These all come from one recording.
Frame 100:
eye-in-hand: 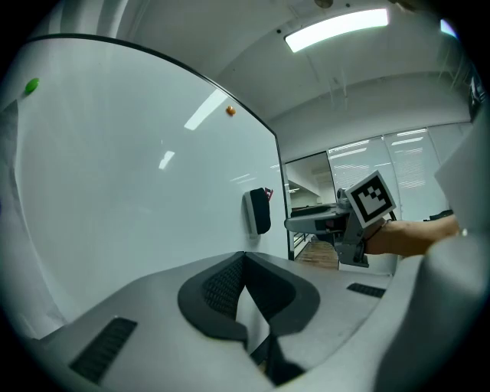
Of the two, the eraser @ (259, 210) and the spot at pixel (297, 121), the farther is the spot at pixel (297, 121).
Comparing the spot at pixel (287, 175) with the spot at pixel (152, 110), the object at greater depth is the spot at pixel (287, 175).
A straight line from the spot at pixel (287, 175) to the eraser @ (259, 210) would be 2582 mm long.
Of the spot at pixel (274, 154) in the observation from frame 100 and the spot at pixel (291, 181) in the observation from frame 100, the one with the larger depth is the spot at pixel (291, 181) in the observation from frame 100.
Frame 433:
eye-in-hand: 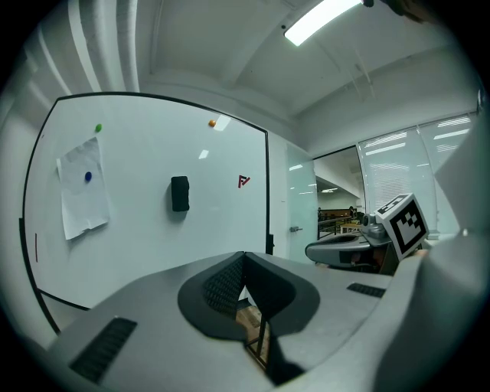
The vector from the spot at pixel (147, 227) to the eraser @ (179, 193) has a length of 159 mm.
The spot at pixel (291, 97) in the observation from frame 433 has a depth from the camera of 1871 mm.
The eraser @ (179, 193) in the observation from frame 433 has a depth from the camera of 337 mm.
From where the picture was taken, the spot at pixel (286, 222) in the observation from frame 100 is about 222 mm away.
